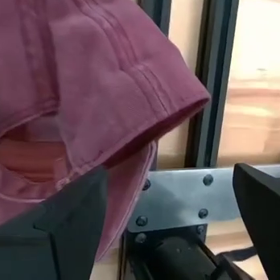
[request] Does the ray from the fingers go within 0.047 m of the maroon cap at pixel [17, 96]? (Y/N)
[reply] N
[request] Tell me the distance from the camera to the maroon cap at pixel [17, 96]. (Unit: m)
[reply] 0.169 m
